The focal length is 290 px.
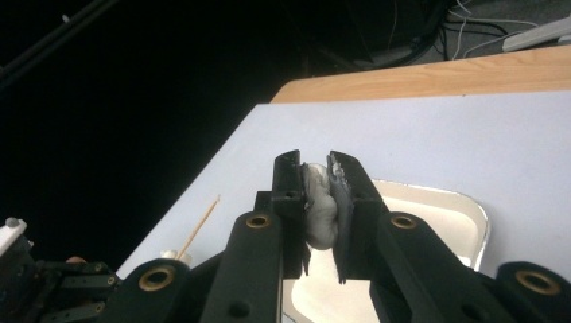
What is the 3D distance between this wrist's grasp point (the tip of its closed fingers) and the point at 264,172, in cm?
32.5

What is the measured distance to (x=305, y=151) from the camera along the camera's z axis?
0.41m

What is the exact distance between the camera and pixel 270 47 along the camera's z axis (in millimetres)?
1276

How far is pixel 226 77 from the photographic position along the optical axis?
113.5 centimetres

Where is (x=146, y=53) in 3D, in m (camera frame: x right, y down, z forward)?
(-0.448, -0.355, 0.943)

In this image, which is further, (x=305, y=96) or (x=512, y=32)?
(x=512, y=32)

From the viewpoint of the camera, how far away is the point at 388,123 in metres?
0.36

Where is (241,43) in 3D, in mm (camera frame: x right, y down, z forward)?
(-171, -478, 1173)

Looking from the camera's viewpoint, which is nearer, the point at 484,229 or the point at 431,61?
the point at 484,229

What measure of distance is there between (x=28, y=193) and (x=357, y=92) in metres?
0.89

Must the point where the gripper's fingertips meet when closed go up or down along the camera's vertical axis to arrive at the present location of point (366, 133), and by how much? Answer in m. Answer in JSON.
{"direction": "up", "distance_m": 0.044}

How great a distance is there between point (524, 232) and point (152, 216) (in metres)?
1.00

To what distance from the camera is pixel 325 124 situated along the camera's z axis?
0.43 meters

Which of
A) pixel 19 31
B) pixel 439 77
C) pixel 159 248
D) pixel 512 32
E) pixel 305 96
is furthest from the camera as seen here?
pixel 512 32

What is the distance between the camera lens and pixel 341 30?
4.759ft

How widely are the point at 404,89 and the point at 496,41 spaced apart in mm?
1183

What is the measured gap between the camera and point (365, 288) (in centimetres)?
24.3

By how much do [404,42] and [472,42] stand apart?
291 millimetres

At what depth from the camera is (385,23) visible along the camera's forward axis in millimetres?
1401

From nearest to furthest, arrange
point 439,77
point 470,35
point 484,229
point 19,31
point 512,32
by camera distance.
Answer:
point 484,229, point 439,77, point 19,31, point 512,32, point 470,35

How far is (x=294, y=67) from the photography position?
138.2cm

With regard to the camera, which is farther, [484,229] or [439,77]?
[439,77]

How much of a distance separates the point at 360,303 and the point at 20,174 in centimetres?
93.1

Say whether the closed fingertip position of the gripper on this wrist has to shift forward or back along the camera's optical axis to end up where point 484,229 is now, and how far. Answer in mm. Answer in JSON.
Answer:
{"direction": "forward", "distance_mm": 95}

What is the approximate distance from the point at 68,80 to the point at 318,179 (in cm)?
98.4

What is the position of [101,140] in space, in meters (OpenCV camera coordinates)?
(-0.551, -0.066, 0.877)

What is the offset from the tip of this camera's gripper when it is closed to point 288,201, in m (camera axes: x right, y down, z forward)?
(-0.008, 0.002, -0.035)
